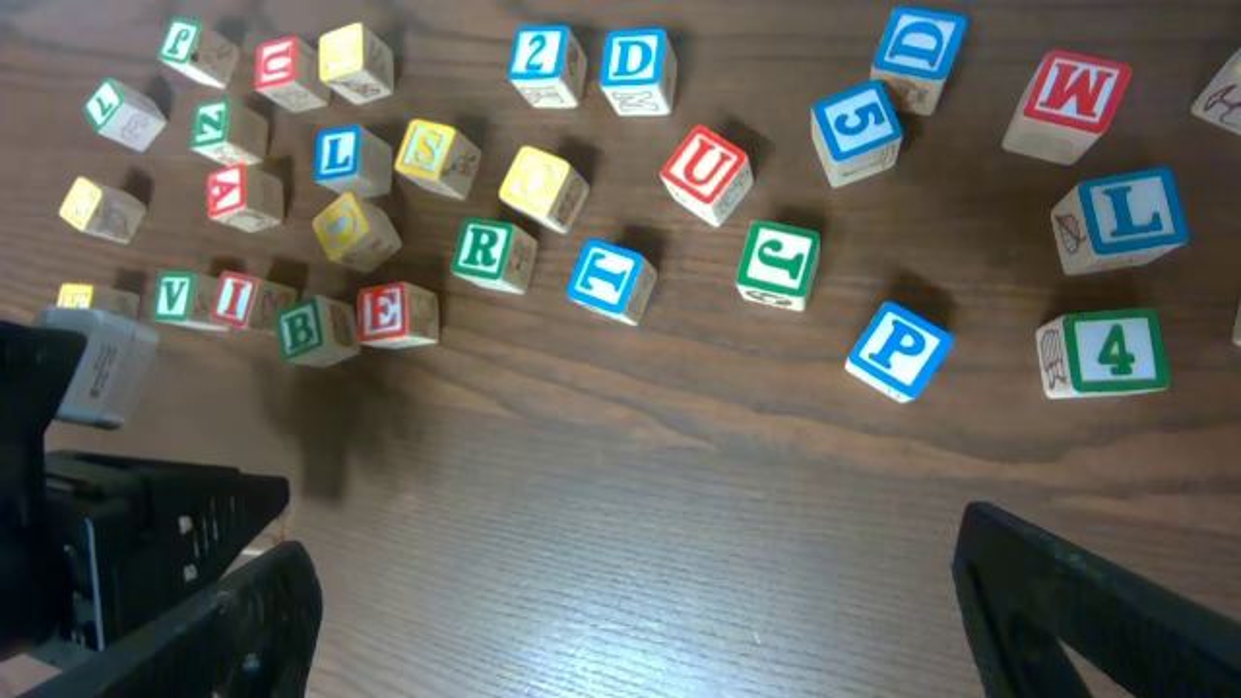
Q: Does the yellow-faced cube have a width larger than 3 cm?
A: Yes
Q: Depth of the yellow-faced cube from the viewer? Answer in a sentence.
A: It's roughly 33.3 cm from the lens.
